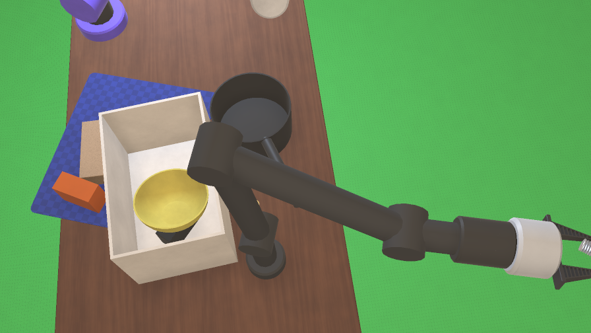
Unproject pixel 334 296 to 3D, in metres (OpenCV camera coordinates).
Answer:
(0.076, 0.252, 1.112)

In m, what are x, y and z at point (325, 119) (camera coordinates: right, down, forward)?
(0.117, -0.182, 2.251)

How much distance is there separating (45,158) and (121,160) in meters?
1.207

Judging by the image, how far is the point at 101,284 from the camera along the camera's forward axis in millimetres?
1143

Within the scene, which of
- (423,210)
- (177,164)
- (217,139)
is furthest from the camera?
(177,164)

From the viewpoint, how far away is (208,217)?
119.0 centimetres

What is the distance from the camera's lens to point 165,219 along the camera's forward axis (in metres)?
1.116

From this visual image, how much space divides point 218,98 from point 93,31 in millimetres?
389

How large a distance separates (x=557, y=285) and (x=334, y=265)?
0.457m

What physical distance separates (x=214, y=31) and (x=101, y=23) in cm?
26.7

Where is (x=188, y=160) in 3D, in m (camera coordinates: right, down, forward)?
(-0.233, -0.014, 1.250)

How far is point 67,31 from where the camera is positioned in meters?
2.499

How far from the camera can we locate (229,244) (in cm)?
105.1

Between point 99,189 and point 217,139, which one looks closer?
point 217,139

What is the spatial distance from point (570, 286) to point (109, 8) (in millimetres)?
1668

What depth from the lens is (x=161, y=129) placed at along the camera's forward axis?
1.207 metres

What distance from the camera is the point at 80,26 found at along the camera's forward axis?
1.385 meters

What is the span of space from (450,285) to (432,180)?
0.393 m

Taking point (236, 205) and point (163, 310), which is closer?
point (236, 205)

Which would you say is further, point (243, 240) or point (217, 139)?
point (243, 240)

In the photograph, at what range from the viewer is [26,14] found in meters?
2.549

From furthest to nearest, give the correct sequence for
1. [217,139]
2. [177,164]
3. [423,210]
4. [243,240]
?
1. [177,164]
2. [243,240]
3. [423,210]
4. [217,139]

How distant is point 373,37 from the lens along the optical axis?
241.3cm
